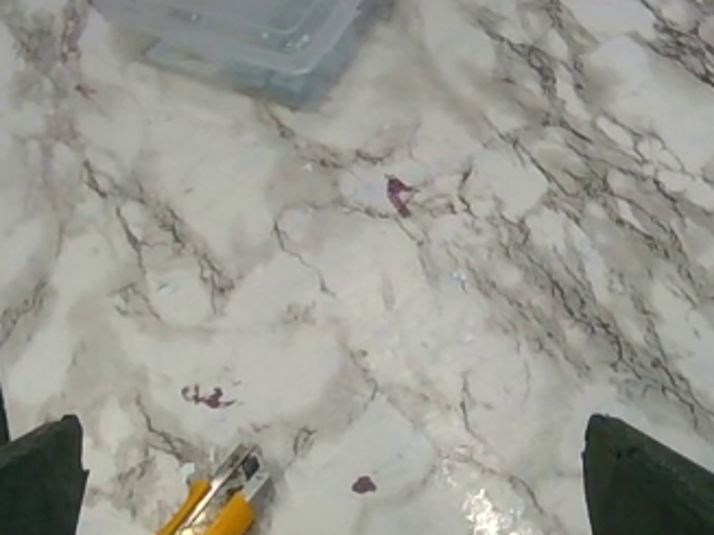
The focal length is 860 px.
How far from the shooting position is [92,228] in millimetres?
440

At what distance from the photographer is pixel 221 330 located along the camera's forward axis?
1.293 feet

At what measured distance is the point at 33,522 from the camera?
126 millimetres

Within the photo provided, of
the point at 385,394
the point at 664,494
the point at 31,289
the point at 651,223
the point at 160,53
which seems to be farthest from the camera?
the point at 160,53

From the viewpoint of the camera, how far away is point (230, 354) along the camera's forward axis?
386mm

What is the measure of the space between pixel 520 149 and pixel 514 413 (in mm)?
140

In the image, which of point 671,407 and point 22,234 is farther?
point 22,234

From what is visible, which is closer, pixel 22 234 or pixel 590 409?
pixel 590 409

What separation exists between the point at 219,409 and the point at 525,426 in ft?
0.431

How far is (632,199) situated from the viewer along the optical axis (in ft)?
1.305

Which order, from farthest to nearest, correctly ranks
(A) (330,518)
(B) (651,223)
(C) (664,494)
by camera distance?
(B) (651,223)
(A) (330,518)
(C) (664,494)

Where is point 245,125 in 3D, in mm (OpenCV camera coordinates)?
(-59, -75, 462)

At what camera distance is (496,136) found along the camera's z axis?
1.415ft

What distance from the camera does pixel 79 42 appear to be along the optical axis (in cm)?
52.2

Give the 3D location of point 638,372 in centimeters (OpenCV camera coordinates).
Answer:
(11.7, 4.4, 35.1)

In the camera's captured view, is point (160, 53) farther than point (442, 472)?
Yes

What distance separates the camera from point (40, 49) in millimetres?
524

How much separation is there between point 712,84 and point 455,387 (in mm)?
207

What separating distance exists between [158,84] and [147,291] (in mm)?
139

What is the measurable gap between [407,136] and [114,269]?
0.527 ft

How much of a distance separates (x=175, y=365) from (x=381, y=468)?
0.108 m

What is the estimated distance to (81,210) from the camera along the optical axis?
0.448 m

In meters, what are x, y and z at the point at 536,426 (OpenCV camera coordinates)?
(0.073, 0.065, 0.345)
